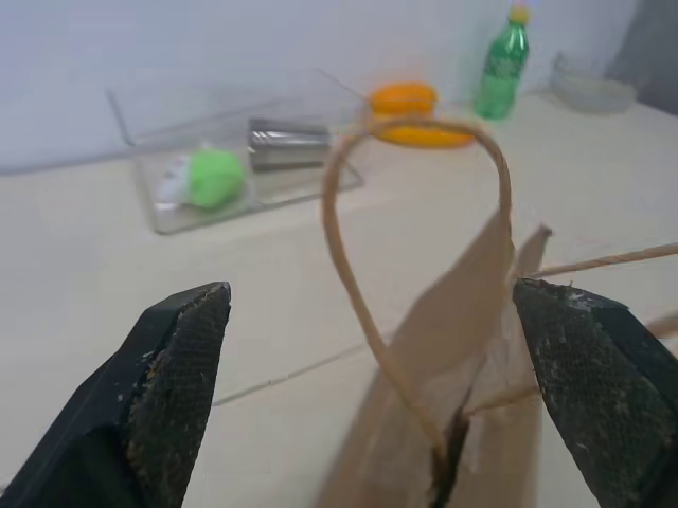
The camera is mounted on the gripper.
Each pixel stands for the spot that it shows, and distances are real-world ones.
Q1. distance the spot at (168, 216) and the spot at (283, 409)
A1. 9.6 inches.

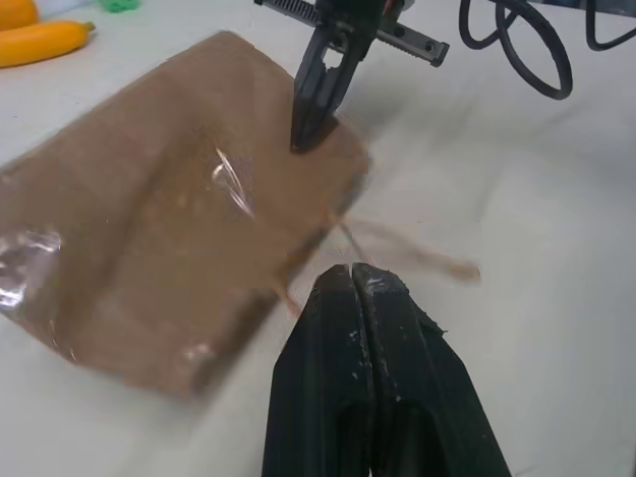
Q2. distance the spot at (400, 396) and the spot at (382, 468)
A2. 0.6 inches.

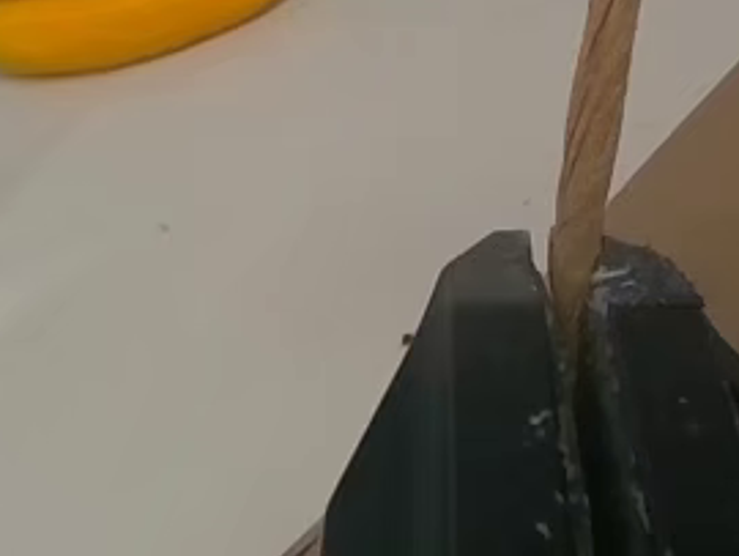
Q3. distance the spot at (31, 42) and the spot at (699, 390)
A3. 18.9 inches.

